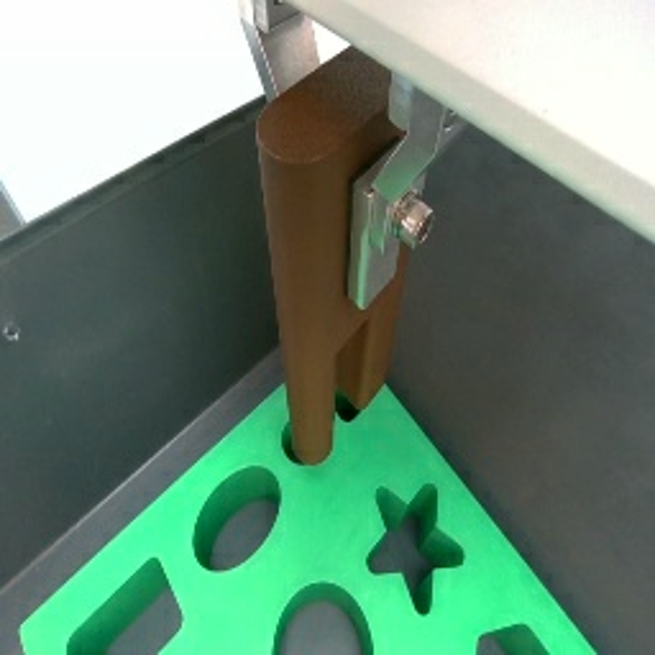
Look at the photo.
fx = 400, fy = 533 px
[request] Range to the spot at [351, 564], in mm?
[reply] 225 mm.
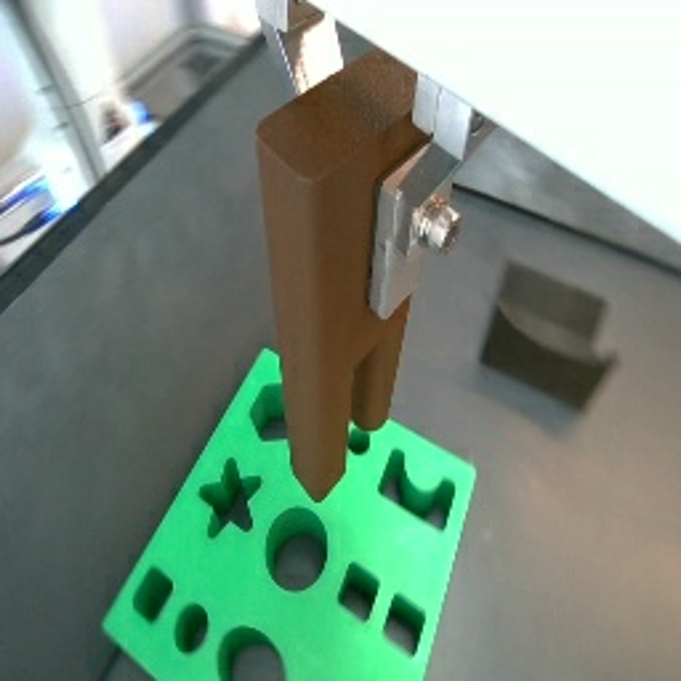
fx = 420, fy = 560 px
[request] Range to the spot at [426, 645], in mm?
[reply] 309 mm.
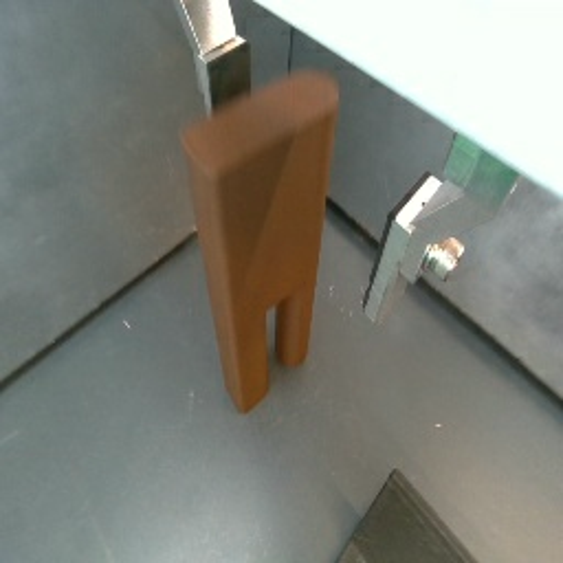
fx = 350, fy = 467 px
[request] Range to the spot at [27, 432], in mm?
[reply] 223 mm.
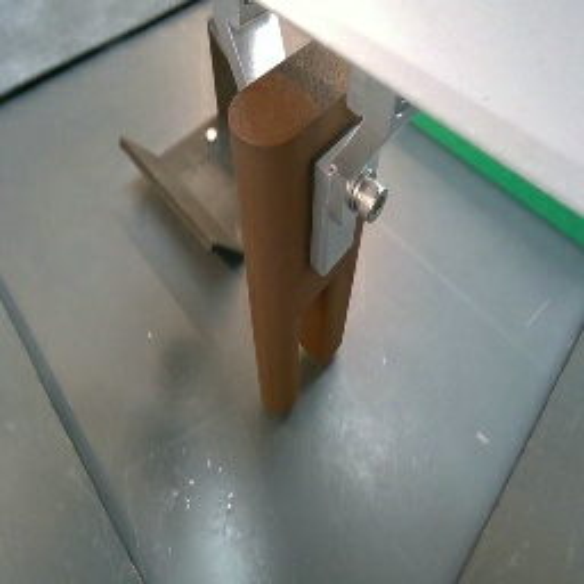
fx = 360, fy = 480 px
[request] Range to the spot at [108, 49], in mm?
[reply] 412 mm.
